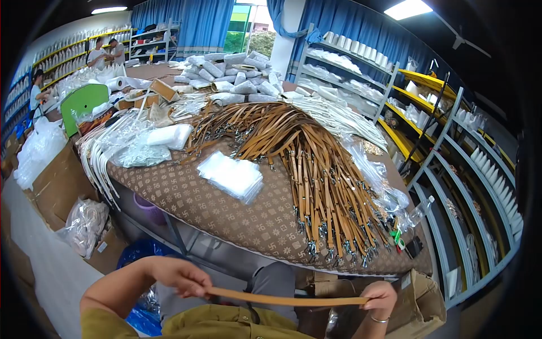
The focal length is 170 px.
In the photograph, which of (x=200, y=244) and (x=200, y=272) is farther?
(x=200, y=244)

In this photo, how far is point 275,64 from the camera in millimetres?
3600

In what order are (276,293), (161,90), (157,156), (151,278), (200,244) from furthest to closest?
(200,244), (161,90), (157,156), (276,293), (151,278)

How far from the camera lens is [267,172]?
0.69 m

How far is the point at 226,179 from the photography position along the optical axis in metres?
0.57

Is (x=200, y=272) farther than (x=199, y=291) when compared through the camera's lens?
Yes

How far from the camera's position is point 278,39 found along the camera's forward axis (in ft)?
9.84

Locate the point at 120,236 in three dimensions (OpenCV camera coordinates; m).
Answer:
(-0.855, 0.379, 0.717)

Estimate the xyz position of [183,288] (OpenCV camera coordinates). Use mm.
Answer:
(-134, 191, 217)

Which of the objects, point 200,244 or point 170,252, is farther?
point 200,244

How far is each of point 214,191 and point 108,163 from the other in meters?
0.51

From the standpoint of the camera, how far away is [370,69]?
126.12 inches

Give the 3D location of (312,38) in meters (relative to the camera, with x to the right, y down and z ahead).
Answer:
(0.941, -2.614, 2.533)

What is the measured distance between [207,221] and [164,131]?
41.7cm

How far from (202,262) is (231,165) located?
2.252 feet

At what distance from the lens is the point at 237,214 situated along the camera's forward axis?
19.90 inches

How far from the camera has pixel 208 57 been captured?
1.37m

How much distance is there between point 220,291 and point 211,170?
0.43m

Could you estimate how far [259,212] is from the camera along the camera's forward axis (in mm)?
532

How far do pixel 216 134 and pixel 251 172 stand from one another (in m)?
0.32

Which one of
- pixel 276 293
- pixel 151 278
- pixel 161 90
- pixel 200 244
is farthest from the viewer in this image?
pixel 200 244

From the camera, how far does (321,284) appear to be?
30.92 inches

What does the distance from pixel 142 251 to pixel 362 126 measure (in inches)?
73.21
